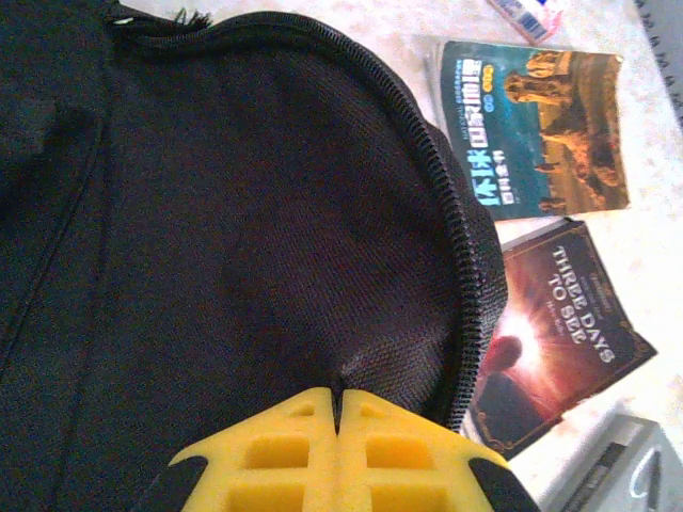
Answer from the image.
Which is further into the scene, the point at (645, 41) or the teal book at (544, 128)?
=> point at (645, 41)
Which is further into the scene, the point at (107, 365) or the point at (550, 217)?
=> point at (550, 217)
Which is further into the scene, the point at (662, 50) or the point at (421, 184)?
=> point at (662, 50)
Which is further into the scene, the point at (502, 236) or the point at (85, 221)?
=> point at (502, 236)
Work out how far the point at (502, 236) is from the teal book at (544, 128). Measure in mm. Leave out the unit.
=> 124
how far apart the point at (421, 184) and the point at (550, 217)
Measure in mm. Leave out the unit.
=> 345
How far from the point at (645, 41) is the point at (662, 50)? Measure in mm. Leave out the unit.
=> 98
